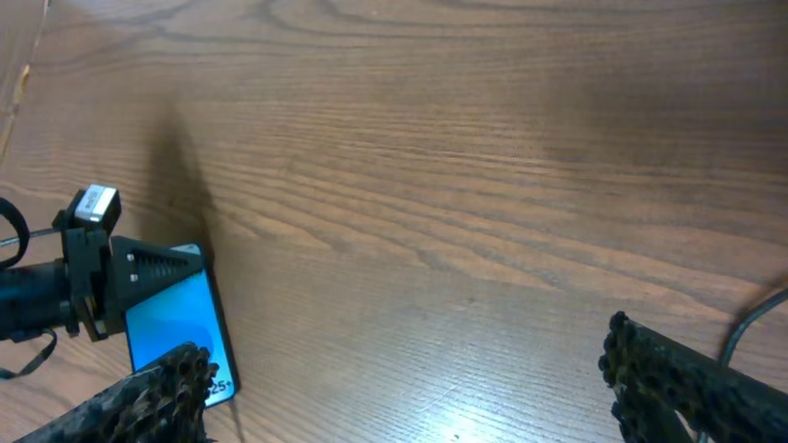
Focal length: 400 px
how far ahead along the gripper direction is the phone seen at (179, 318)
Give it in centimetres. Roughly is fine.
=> 21 centimetres
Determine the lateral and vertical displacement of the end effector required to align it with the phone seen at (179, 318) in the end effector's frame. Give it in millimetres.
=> 191 millimetres left, 157 millimetres down
